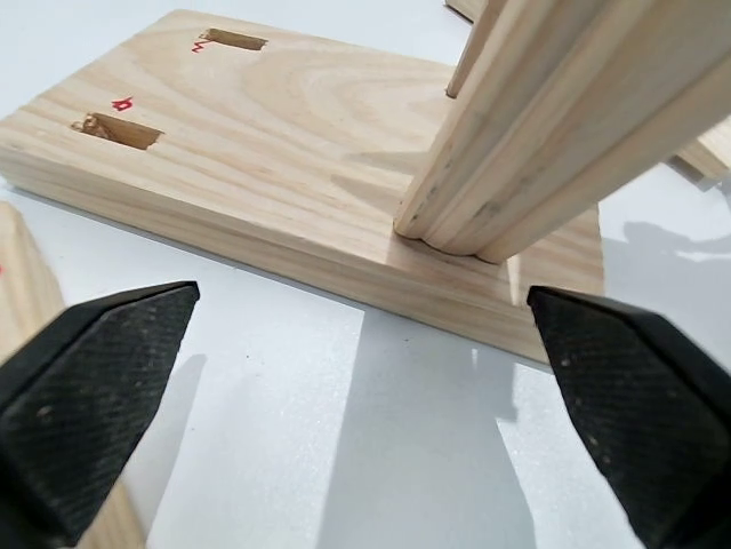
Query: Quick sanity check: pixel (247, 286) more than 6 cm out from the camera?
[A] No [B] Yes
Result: [B] Yes
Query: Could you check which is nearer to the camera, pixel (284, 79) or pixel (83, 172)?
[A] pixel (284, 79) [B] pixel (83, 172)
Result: [B] pixel (83, 172)
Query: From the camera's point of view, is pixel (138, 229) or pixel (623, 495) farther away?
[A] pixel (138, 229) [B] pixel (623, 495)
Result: [A] pixel (138, 229)
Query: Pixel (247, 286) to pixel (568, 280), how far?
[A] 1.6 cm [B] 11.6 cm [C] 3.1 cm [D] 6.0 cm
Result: [B] 11.6 cm
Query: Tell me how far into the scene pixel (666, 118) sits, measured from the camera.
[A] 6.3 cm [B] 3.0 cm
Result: [A] 6.3 cm
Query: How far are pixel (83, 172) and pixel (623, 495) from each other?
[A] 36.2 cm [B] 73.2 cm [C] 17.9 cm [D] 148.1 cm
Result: [C] 17.9 cm
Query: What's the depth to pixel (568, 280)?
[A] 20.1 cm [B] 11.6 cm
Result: [B] 11.6 cm
